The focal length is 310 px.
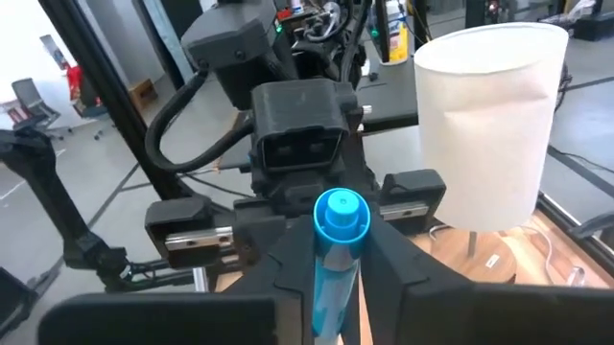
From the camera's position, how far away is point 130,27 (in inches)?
169.43

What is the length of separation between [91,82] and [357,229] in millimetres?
519

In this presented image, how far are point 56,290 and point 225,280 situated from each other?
2032 millimetres

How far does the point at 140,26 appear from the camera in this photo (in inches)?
169.69

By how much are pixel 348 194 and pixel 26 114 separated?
585.8 cm

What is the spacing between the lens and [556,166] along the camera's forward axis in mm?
1967

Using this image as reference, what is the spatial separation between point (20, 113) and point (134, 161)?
237.5cm

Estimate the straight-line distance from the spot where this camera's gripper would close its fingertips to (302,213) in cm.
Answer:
7.6

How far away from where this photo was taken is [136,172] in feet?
10.563

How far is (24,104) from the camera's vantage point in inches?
169.19

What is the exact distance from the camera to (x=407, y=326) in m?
0.063

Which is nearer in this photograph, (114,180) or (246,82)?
(246,82)

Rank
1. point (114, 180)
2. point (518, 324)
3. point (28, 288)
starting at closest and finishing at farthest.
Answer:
point (518, 324), point (28, 288), point (114, 180)

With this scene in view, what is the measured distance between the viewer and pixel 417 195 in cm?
19.0

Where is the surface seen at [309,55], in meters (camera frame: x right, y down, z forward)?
(0.004, -0.097, 0.253)

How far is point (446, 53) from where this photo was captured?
1.237 ft

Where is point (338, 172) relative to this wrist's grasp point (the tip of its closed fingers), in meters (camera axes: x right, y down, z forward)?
(0.010, -0.019, 0.083)

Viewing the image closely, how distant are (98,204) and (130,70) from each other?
8.673 ft

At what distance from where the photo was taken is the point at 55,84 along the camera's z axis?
4.335 m

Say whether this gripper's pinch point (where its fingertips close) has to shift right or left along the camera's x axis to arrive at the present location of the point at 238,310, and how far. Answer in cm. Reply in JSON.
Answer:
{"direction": "left", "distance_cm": 1.8}

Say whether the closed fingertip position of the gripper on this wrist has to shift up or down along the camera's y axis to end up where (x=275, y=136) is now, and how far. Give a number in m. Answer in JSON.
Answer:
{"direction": "up", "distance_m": 0.038}

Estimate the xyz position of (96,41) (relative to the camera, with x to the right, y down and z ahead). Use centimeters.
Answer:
(-29.9, -19.1, 44.2)

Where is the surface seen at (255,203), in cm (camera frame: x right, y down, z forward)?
(-2.9, 1.8, 18.6)

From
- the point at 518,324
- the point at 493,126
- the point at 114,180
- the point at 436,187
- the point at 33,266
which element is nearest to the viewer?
the point at 518,324

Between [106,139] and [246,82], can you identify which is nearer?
[246,82]

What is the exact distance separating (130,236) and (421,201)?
8.385 ft

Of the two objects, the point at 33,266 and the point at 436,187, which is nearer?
the point at 436,187
